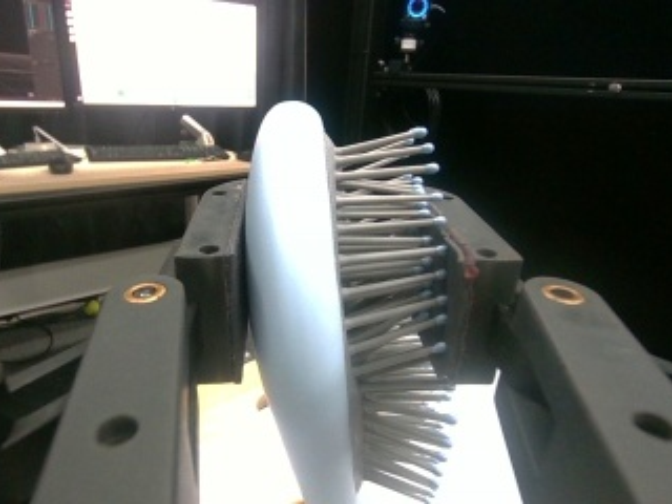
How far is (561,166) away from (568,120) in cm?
11.0

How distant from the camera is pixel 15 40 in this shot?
1.221m

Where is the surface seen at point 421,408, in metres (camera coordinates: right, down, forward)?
(0.018, 0.034, 0.100)

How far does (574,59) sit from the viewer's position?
108.7cm

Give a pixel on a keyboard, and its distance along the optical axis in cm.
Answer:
(154, 152), 141.6 cm

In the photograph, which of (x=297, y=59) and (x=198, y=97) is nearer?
(x=198, y=97)

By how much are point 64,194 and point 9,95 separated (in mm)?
581

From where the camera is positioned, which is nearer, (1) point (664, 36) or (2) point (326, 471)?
(2) point (326, 471)

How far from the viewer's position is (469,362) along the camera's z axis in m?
0.091

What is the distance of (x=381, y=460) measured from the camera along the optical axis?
10.5 cm

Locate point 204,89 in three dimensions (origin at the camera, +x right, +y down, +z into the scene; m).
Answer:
(-0.455, -0.563, 1.547)

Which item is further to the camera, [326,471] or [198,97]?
[198,97]

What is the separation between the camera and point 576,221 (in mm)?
1157

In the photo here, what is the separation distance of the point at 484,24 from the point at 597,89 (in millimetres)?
362

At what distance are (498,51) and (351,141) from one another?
487 mm

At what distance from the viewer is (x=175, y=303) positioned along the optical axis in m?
0.074

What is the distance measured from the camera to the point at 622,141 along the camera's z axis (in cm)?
105.1

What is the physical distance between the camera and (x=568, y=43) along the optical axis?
109.0 cm

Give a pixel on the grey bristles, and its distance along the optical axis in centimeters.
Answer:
[385,284], 9.7 centimeters
